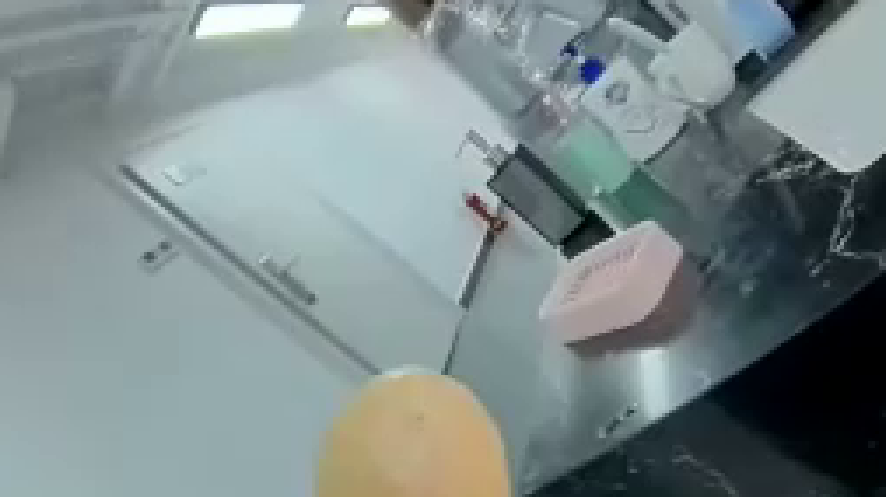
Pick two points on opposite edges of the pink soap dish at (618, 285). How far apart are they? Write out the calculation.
Real size ≈ 12.6 cm
Edges: (549, 326), (681, 247)
Size in the image = sqrt((681 - 549)^2 + (326 - 247)^2) = 154 px
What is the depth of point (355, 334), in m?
2.630
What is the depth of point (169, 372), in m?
1.906
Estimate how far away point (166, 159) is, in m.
2.549
